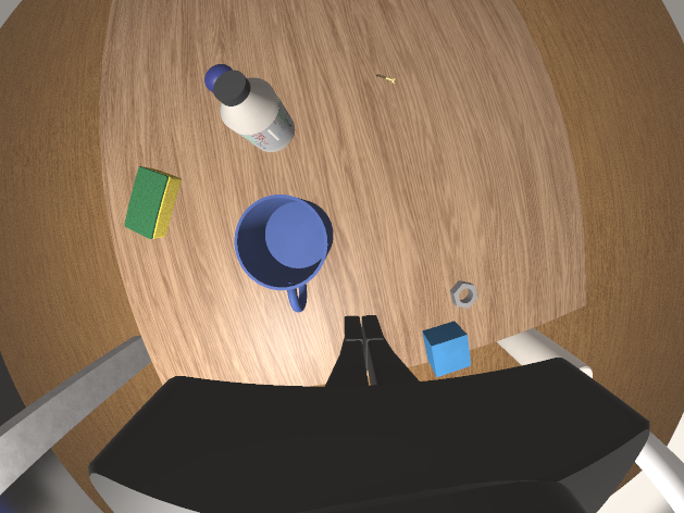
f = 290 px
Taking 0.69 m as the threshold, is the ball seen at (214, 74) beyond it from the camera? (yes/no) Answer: no
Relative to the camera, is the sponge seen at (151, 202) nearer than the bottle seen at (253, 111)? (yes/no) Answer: no
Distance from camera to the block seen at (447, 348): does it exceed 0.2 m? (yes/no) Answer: yes
